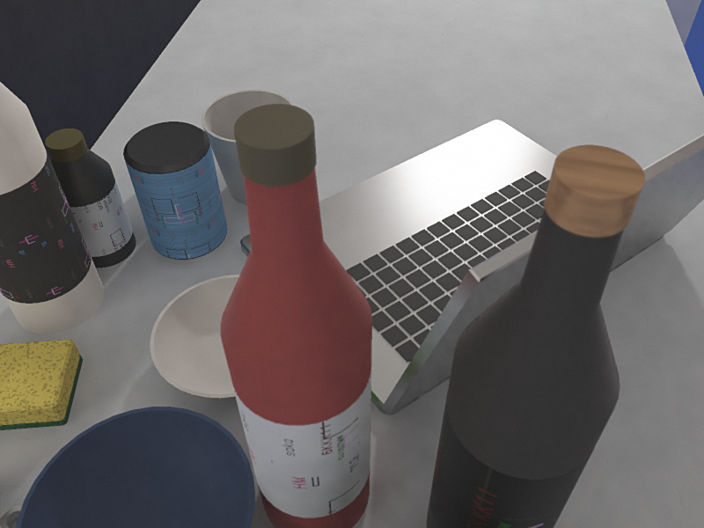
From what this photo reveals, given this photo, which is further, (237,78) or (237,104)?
(237,78)

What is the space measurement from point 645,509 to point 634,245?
21.4cm

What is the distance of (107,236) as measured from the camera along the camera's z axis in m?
0.59

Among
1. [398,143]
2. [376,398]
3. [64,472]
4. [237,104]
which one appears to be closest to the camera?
[64,472]

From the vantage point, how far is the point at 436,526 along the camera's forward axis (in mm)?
401

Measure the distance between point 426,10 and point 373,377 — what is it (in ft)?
2.21

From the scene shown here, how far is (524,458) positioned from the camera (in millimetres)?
292

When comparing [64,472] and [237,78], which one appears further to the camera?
[237,78]

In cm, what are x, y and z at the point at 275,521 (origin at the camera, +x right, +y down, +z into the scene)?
(-5.0, 17.0, 43.1)

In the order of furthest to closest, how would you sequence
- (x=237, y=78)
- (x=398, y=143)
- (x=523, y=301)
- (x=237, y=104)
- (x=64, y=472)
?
(x=237, y=78)
(x=398, y=143)
(x=237, y=104)
(x=64, y=472)
(x=523, y=301)

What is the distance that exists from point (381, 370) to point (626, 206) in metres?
0.32

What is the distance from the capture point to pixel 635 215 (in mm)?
428

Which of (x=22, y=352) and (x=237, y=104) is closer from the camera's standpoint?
(x=22, y=352)

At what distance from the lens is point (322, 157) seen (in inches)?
28.73

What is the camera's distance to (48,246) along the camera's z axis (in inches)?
19.80

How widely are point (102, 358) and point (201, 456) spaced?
0.468ft

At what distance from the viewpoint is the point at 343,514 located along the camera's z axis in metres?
0.41

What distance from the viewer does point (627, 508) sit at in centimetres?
44.7

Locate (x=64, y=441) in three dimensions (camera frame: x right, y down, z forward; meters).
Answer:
(-0.215, 0.133, 0.488)

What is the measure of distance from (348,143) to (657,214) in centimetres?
36.4

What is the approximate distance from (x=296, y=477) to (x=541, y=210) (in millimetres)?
392

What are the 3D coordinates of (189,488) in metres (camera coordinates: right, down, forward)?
(-0.113, 0.157, 0.455)

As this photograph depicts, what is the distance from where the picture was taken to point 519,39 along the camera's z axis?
3.004 ft
